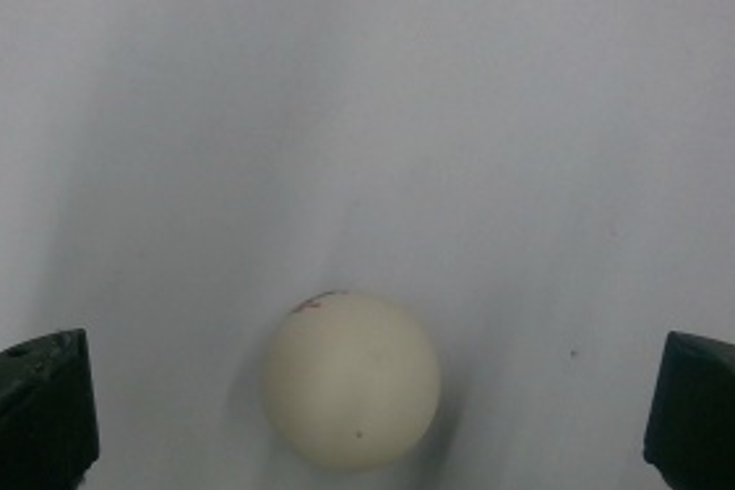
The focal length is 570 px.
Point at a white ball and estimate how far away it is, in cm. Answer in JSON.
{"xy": [353, 366], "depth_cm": 11.2}
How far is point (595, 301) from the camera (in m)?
0.140
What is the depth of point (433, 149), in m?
0.147
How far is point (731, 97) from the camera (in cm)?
13.5
